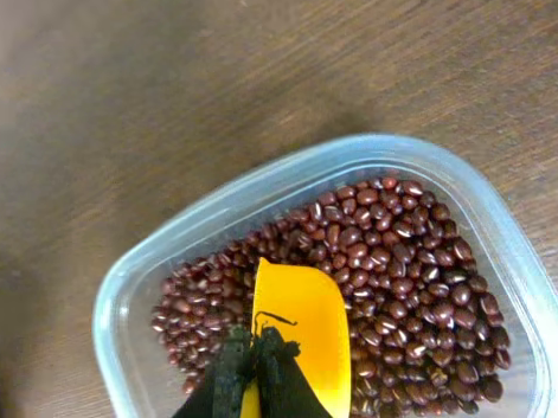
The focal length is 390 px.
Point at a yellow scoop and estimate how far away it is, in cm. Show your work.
Pixel: (297, 294)
Endpoints: (261, 258), (350, 371)
Apparent size = √((350 - 261)² + (371 - 258)²) = 144 px
Physical size ≈ 4.6 cm
Distance = focal length × physical size / apparent size = 390 × 4.6 / 144 = 12.5 cm
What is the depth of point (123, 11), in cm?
24.2
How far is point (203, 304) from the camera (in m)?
0.175
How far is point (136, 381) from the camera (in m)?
0.162
